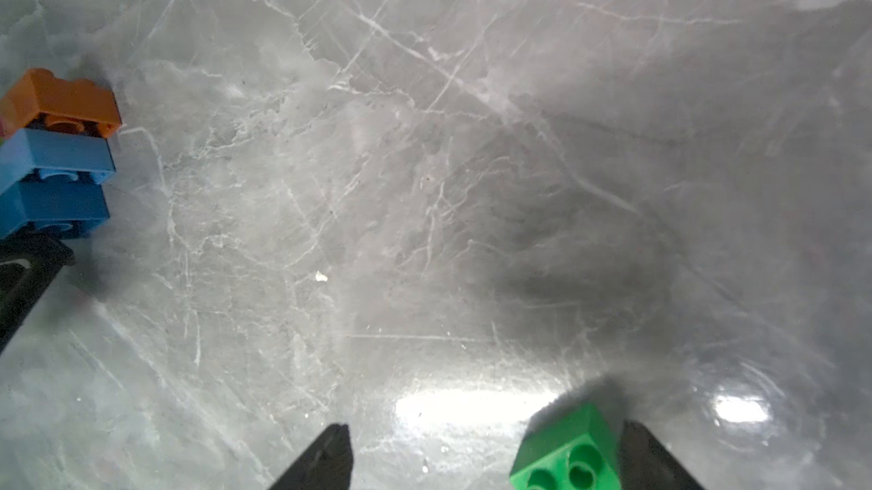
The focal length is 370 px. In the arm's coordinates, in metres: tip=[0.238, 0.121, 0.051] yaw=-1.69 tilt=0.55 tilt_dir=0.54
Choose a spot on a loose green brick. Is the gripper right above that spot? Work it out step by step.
Loose green brick: pixel (572, 484)
Where the gripper would land: (518, 376)
Gap right in the image ≈ 0.021 m
Gap up in the image ≈ -0.019 m
Image right, in the arm's axes = (cos(yaw), sin(yaw)) = (cos(-1.69), sin(-1.69)) = (-0.119, -0.993)
Image up, in the arm's axes = (-sin(yaw), cos(yaw)) = (0.993, -0.119)
Move = gap right * image right + gap up * image up = 0.021 * (-0.119, -0.993) + (-0.019) * (0.993, -0.119) = (-0.021, -0.019) m
New position = tip + move = (0.238, 0.121) + (-0.021, -0.019) = (0.217, 0.102) m
Distance to move = sqrt((-0.021)^2 + (-0.019)^2) = 0.028 m
Lined up (within 0.02 m)? 0.028 >= 0.02, so no
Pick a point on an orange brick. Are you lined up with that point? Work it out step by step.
Orange brick: pixel (59, 101)
Where the gripper would land: (518, 376)
Gap right in the image ≈ -0.227 m
Gap up in the image ≈ 0.106 m
Image right, in the arm's axes = (cos(yaw), sin(yaw)) = (cos(-1.69), sin(-1.69)) = (-0.119, -0.993)
Image up, in the arm's axes = (-sin(yaw), cos(yaw)) = (0.993, -0.119)
Move = gap right * image right + gap up * image up = -0.227 * (-0.119, -0.993) + 0.106 * (0.993, -0.119) = (0.132, 0.213) m
New position = tip + move = (0.238, 0.121) + (0.132, 0.213) = (0.370, 0.334) m
Distance to move = sqrt(0.132^2 + 0.213^2) = 0.251 m
Lined up (within 0.02 m)? 0.251 >= 0.02, so no
